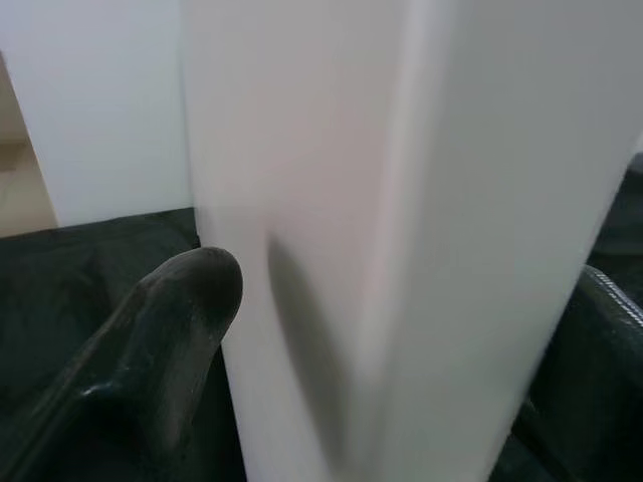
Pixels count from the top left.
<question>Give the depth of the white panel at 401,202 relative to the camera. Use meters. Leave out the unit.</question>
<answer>0.055</answer>
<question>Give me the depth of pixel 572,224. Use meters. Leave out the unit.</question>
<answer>0.061</answer>
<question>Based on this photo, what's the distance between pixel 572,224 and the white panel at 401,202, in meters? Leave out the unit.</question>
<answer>0.028</answer>
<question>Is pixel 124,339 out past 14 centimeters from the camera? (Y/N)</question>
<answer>N</answer>
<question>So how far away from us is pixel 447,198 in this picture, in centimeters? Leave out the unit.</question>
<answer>5.5</answer>
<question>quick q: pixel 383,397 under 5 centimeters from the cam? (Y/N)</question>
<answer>N</answer>
